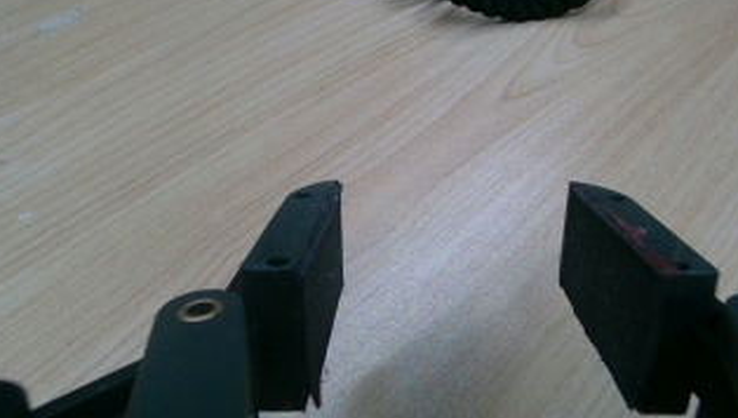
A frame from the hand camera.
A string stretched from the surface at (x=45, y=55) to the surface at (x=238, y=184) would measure 12 centimetres.
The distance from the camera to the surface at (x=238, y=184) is 16 centimetres.
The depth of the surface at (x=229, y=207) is 16 centimetres.
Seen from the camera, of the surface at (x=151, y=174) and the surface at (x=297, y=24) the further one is the surface at (x=297, y=24).
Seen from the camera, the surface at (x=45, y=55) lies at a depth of 22 centimetres.
